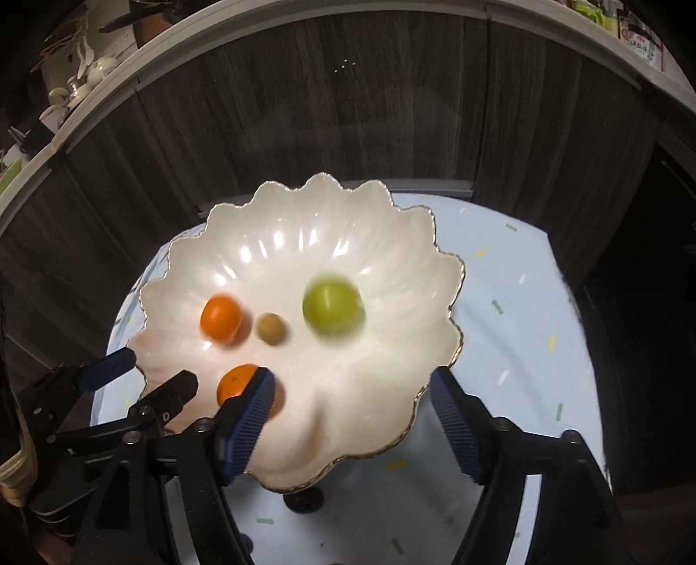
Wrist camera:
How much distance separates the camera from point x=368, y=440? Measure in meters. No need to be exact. 0.14 m.
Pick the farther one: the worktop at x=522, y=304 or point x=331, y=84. Point x=331, y=84.
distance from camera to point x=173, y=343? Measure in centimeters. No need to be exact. 21 cm.
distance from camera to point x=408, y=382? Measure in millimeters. 165 mm.
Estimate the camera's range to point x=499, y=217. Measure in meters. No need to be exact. 0.28 m.
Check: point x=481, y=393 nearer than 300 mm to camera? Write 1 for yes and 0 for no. 1
